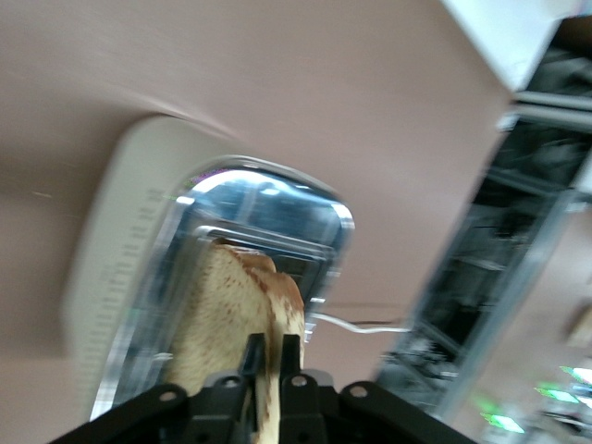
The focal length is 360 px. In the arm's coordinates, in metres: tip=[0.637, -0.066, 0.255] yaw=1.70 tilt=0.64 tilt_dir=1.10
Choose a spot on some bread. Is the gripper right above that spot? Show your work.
Bread: pixel (228, 319)
Spot straight below the gripper: (150, 187)
Offset right in the picture: about -0.010 m (as if seen from straight overhead; perspective puts the point's pixel right of the landing spot)
Offset up in the picture: about 0.002 m
Picture right, in the arm's axes = (cos(yaw), sin(yaw)) = (cos(1.70), sin(1.70)) = (-0.129, 0.992)
Picture up, in the arm's axes = (-sin(yaw), cos(yaw)) = (-0.992, -0.129)
Move = offset right * picture right + offset up * picture up = -0.010 * (-0.129, 0.992) + 0.002 * (-0.992, -0.129) = (-0.001, -0.010) m
Goal = tip + move = (0.637, -0.066) + (-0.001, -0.010) = (0.636, -0.076) m
Length of the move = sqrt((-0.001)^2 + (-0.010)^2) = 0.010 m
Lined up (within 0.02 m)? 0.010 < 0.02, so yes
